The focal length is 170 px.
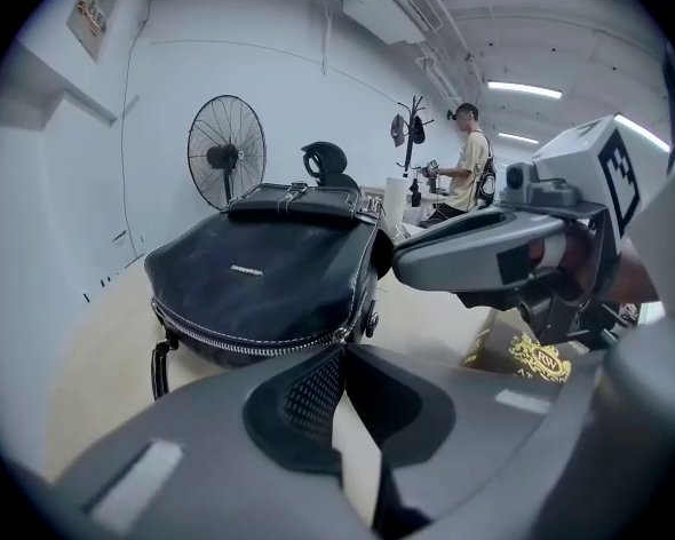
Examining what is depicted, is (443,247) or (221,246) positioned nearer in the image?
(443,247)

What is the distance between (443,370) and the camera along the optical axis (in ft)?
0.200

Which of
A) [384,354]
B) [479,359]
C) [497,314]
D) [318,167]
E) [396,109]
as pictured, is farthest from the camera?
[396,109]

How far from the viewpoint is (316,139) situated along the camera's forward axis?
1.496m

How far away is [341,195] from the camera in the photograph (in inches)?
9.32

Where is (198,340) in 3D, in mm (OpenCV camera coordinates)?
(-104, 53, 105)

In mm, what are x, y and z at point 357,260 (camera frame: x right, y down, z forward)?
(17, -8, 149)

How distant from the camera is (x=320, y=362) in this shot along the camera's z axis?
8.3 cm

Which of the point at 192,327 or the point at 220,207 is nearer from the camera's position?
the point at 192,327

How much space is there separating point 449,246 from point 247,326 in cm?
13.8

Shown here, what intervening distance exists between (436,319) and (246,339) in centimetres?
23.3

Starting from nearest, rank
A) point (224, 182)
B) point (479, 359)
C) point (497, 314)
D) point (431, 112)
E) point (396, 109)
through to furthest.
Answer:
point (479, 359) → point (497, 314) → point (224, 182) → point (396, 109) → point (431, 112)

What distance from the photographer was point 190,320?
106 mm

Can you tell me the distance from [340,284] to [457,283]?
7.8 centimetres

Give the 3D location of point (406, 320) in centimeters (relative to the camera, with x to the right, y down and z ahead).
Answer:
(9.3, 6.9, 22.0)

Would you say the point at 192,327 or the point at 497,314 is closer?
the point at 192,327

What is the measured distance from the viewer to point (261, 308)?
4.67 inches

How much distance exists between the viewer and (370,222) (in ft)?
0.661

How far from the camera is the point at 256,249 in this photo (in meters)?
0.169

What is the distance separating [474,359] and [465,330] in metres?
0.095

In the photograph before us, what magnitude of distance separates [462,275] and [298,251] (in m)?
0.139

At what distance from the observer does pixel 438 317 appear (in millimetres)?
224

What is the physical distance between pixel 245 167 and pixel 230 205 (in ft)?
3.579
